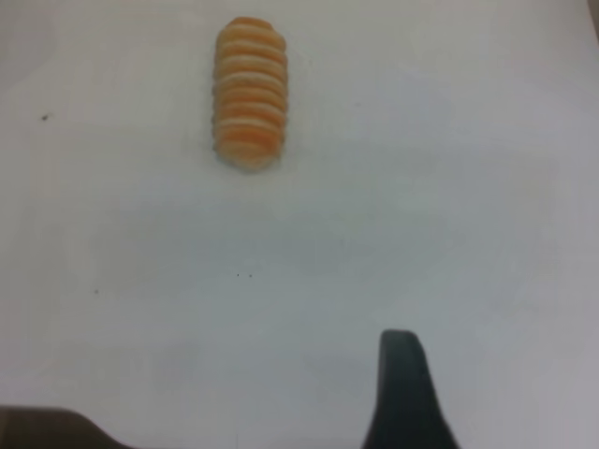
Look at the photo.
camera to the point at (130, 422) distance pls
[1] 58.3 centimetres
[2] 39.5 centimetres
2

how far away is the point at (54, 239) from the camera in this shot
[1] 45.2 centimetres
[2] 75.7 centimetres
1

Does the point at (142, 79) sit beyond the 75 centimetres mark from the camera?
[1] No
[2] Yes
1

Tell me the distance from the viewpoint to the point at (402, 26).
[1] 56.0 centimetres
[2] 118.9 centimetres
1

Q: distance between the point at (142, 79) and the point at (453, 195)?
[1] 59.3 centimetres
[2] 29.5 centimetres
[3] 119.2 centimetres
2

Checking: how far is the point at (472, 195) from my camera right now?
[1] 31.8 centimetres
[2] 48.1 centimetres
2

